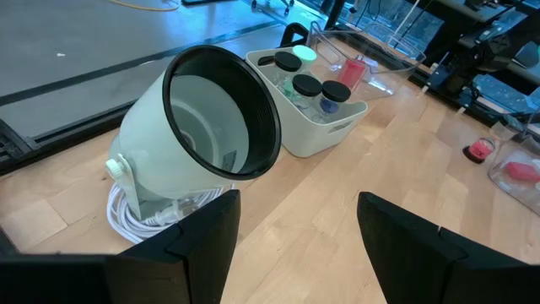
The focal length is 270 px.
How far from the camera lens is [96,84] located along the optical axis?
5.213ft

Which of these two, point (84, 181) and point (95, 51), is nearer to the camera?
point (84, 181)

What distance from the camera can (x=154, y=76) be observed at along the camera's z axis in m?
1.782

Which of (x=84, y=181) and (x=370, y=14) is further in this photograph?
(x=370, y=14)

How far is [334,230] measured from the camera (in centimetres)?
36.8

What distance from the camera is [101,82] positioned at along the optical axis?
5.290ft

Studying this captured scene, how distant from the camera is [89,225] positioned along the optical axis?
0.946 feet

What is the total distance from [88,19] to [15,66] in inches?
28.10

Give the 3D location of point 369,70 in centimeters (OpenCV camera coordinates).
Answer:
(23.5, -20.3, 65.8)

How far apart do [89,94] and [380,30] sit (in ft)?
5.076

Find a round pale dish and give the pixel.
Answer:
(198, 144)

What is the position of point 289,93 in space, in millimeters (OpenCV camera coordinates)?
(25, -90, 402)

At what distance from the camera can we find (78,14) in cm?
201.6

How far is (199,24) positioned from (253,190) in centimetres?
244.4

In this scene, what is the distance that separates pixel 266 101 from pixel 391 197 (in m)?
0.299

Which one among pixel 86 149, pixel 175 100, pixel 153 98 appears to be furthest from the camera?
pixel 86 149

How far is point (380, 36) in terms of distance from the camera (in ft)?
3.516

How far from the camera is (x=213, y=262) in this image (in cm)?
7.5
